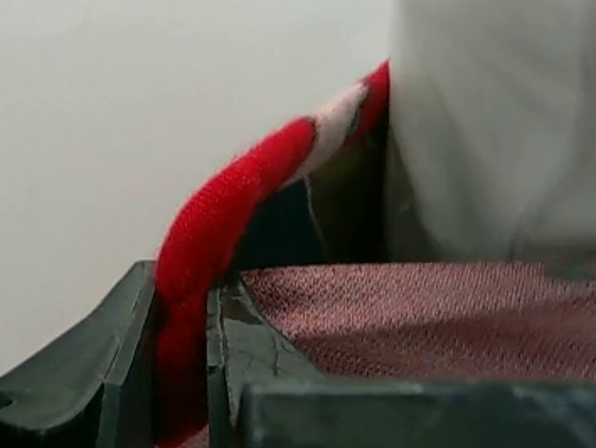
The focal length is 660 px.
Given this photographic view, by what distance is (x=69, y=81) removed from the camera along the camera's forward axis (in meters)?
0.55

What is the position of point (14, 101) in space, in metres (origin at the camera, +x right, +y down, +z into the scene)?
(-0.232, -0.100, 0.510)

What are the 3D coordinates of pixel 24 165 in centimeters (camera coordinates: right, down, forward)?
(-22.9, -4.9, 52.6)

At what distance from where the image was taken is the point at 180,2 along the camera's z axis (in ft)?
2.02

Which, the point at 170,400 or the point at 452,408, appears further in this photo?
the point at 170,400

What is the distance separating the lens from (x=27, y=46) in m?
0.51

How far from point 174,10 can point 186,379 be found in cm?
54.9

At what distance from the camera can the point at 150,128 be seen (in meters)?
0.61

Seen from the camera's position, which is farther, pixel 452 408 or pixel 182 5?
pixel 182 5

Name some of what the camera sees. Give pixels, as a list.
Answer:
- pillowcase (219, 221)
- pillow (574, 10)

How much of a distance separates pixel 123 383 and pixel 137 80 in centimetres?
54.8

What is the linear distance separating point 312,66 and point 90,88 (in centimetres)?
28.5

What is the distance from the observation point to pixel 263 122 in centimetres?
71.4

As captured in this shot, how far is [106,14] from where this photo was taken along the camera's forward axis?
0.56 meters

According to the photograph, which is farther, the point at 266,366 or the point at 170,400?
the point at 170,400

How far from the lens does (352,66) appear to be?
0.81 m

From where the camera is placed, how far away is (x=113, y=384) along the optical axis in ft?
0.26

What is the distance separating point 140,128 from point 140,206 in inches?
2.90
